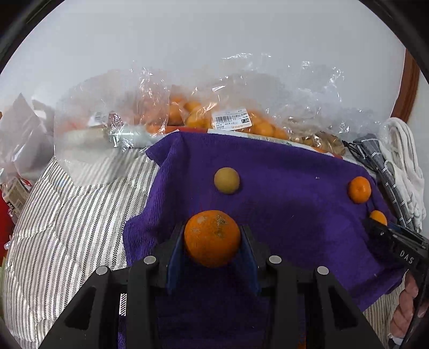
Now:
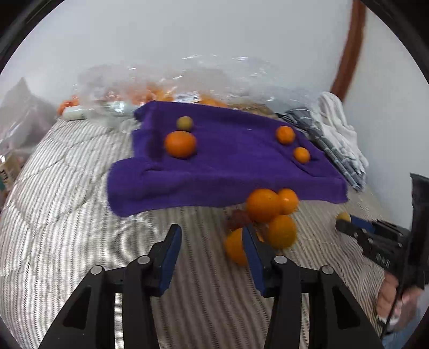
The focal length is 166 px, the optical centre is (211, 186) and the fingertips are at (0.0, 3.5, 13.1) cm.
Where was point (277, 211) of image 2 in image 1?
out of view
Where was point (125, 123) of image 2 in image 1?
[137, 163]
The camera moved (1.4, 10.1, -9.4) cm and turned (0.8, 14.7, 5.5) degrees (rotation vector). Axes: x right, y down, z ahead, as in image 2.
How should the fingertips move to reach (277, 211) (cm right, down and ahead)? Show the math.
In image 1: out of view, so can't triangulate
Estimated depth ≈ 16.4 cm
Right of the camera ≈ 6.9 cm
Down from the camera ≈ 2.7 cm
From the fingertips = (right, down, depth) − fingertips = (6.9, 2.7, 16.4) − (0.0, 3.5, 13.1) = (6.9, -0.8, 3.3) cm
Would the fingertips close on that exact spot? no
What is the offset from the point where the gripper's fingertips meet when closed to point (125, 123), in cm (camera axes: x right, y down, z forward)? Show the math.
In image 1: (137, 163)
Lens distortion: too large to triangulate
Estimated depth ≈ 26.2 cm
Right of the camera ≈ -16.1 cm
Down from the camera ≈ -11.8 cm
From the fingertips = (right, down, depth) − fingertips = (-16.1, -11.8, 26.2) − (0.0, 3.5, 13.1) = (-16.1, -15.3, 13.1) cm
Would the fingertips close on that exact spot? no
